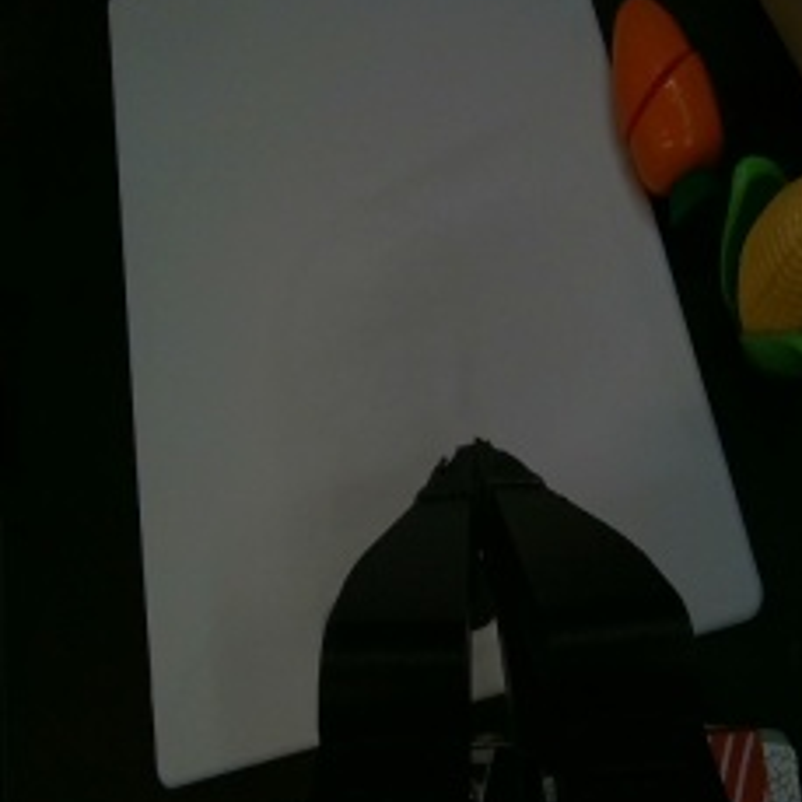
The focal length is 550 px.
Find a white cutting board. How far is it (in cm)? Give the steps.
Pixel: (383, 218)
Edge pixels: (136, 385), (658, 235)
Apparent span = √((658 - 136)² + (385 - 235)²) = 543 px
True span ≈ 27.7 cm
Distance from the camera = focal length × true span / apparent span = 550 × 27.7 / 543 = 28.1 cm
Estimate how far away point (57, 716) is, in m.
0.275
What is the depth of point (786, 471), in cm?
21.5
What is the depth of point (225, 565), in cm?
26.7
